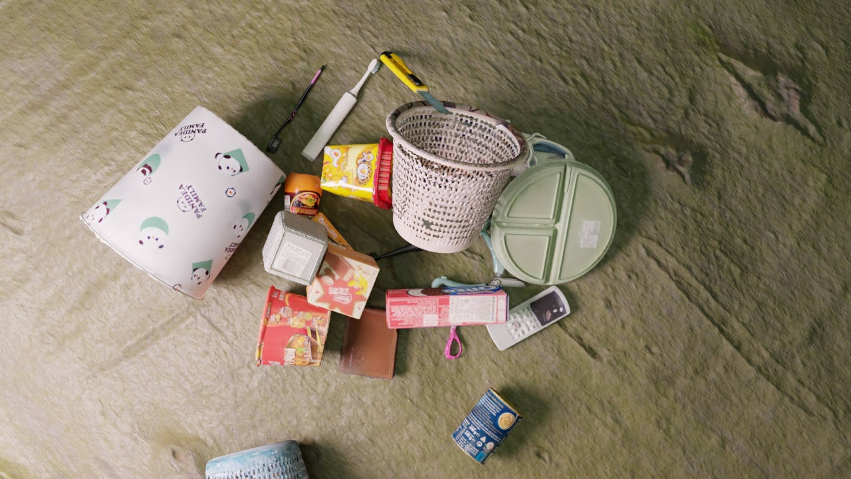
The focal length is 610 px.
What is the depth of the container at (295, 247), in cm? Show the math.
Edge pixels: (306, 218), (283, 278)
Physical size ≈ 10.3 cm
Size in pixels = √((306 − 283)² + (278 − 218)²) = 64 px
Depth = focal length × physical size ÷ size in pixels = 610 × 10.3 ÷ 64 = 98.2 cm
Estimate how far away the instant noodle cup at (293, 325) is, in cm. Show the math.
Edge pixels: (274, 286), (274, 364)
Physical size ≈ 13.4 cm
Size in pixels = 364 − 286 = 78 px
Depth = focal length × physical size ÷ size in pixels = 610 × 13.4 ÷ 78 = 104.8 cm
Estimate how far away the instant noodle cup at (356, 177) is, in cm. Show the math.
Edge pixels: (321, 175), (391, 175)
Physical size ≈ 12.3 cm
Size in pixels = 391 − 321 = 70 px
Depth = focal length × physical size ÷ size in pixels = 610 × 12.3 ÷ 70 = 107.2 cm
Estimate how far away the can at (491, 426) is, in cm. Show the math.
Edge pixels: (506, 401), (464, 452)
Physical size ≈ 11.3 cm
Size in pixels = √((506 − 464)² + (452 − 401)²) = 66 px
Depth = focal length × physical size ÷ size in pixels = 610 × 11.3 ÷ 66 = 104.4 cm
